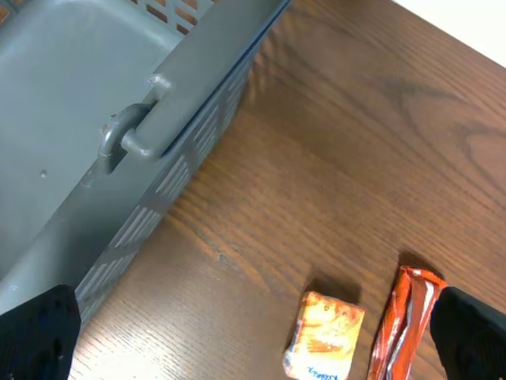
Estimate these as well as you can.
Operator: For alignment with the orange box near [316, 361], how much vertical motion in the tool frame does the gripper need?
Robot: Move 21.2 cm down.
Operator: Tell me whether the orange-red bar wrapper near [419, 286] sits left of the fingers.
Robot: no
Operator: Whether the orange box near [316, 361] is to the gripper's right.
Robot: yes
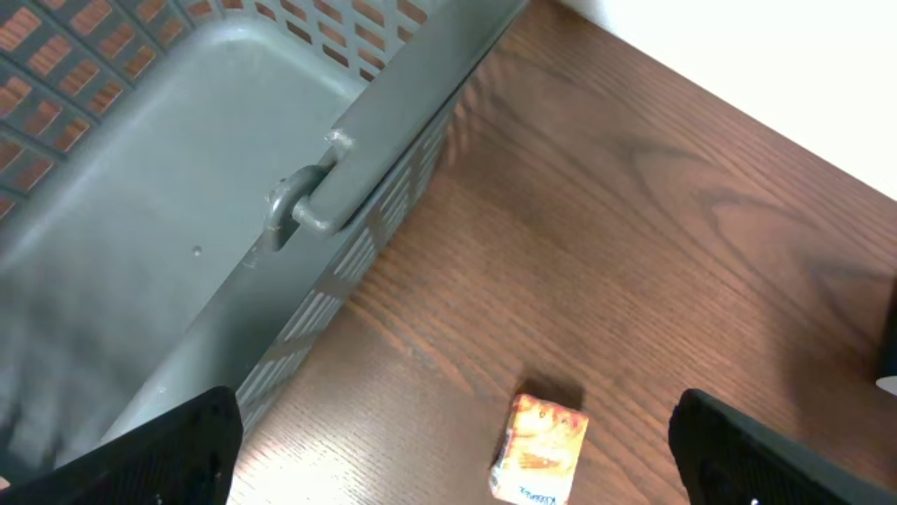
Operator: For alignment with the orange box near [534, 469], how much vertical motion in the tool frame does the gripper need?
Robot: Move 20.7 cm down.
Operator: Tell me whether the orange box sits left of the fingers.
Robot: no
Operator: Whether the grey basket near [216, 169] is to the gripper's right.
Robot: no
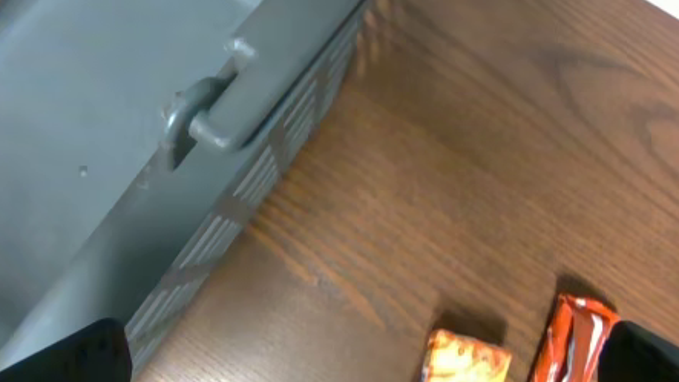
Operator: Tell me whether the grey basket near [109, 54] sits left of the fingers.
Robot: yes
